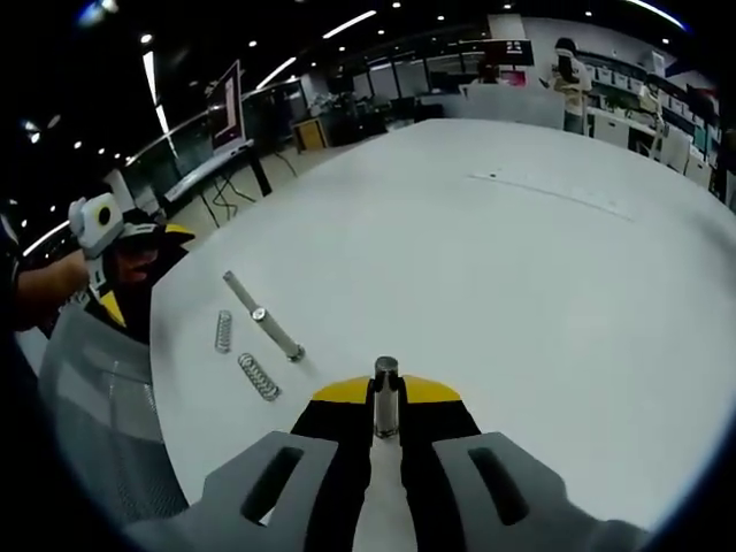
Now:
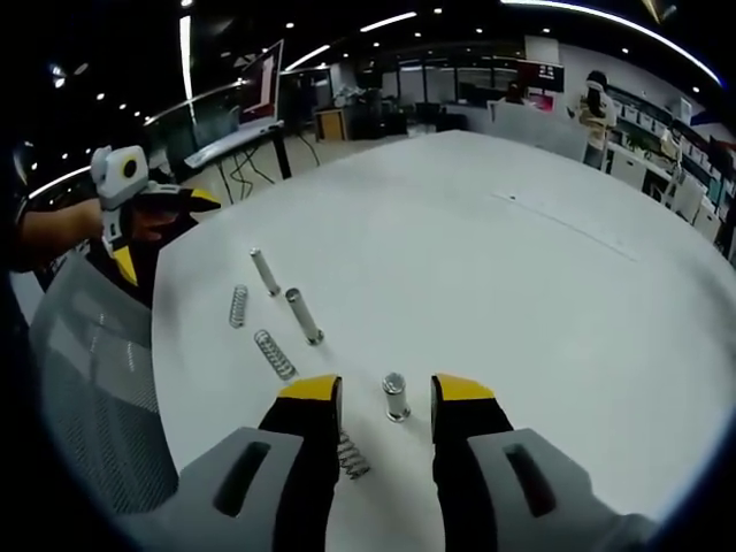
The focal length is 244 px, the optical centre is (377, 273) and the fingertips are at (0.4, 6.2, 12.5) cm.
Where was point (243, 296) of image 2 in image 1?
[227, 321]
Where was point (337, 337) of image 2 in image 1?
[317, 350]
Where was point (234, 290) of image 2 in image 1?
[218, 316]
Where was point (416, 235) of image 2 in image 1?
[395, 230]
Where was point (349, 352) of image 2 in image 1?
[330, 364]
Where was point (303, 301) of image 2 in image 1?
[272, 319]
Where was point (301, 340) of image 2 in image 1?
[283, 359]
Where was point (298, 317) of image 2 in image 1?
[273, 338]
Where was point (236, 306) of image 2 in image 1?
[221, 332]
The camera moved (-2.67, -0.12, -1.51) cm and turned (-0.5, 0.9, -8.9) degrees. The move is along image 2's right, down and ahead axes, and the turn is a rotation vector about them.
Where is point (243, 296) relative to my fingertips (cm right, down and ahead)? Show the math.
In image 1: (227, 321)
Lens distortion: too large to triangulate
Estimated depth ≈ 24.9 cm
Right of the camera ≈ -15.3 cm
Down from the camera ≈ 2.6 cm
Offset = (right, down, depth) − fingertips = (-15.3, 2.6, 24.9) − (0.4, 6.2, 12.5) = (-15.7, -3.6, 12.4) cm
Between the fingers? no
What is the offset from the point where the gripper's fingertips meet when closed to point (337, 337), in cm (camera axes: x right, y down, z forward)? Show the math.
In image 1: (317, 350)
Lens distortion: too large to triangulate
Estimated depth ≈ 20.7 cm
Right of the camera ≈ -3.5 cm
Down from the camera ≈ 5.6 cm
Offset = (right, down, depth) − fingertips = (-3.5, 5.6, 20.7) − (0.4, 6.2, 12.5) = (-3.9, -0.6, 8.2) cm
Between the fingers? no
